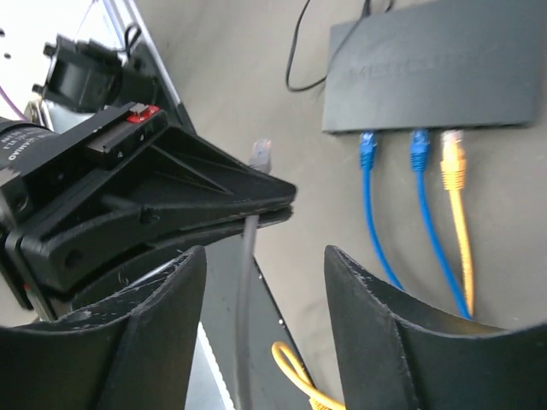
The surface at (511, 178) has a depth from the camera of 24.5 cm.
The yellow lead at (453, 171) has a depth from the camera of 24.3 cm.
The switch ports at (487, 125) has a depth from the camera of 25.4 cm.
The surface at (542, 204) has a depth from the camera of 23.4 cm.
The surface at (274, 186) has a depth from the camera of 18.4 cm.
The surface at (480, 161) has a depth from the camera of 25.7 cm.
